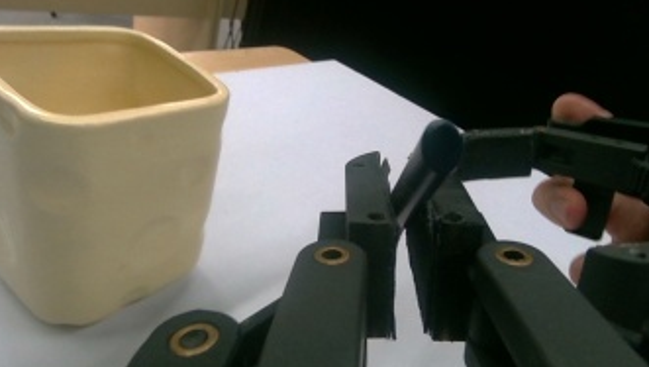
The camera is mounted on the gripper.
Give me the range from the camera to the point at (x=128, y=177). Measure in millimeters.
168
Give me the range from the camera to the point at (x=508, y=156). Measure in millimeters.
193
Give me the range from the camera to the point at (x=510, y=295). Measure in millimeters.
61
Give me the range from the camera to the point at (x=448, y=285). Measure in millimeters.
81
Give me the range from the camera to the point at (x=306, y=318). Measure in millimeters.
59
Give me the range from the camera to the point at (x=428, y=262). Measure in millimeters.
83
